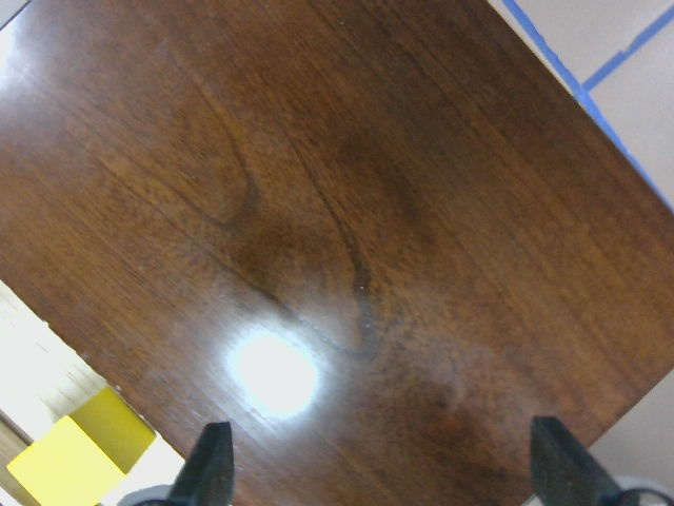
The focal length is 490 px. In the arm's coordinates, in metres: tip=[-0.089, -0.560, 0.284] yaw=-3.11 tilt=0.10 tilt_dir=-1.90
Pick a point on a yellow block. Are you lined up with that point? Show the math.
Yellow block: at (64, 469)
Going straight down, the gripper lands at: (360, 368)
Gap right in the image ≈ -0.166 m
Gap up in the image ≈ -0.063 m
Image right, in the arm's axes = (cos(yaw), sin(yaw)) = (cos(-3.11), sin(-3.11)) = (-1.000, -0.032)
Image up, in the arm's axes = (-sin(yaw), cos(yaw)) = (0.032, -1.000)
Move = gap right × image right + gap up × image up = -0.166 × (-1.000, -0.032) + (-0.063) × (0.032, -1.000) = (0.164, 0.068) m
Goal = tip + move = (-0.089, -0.560) + (0.164, 0.068) = (0.075, -0.492) m
Distance to move = √(0.164² + 0.068²) = 0.178 m
Lined up (within 0.02 m)? 0.178 ≥ 0.02, so no
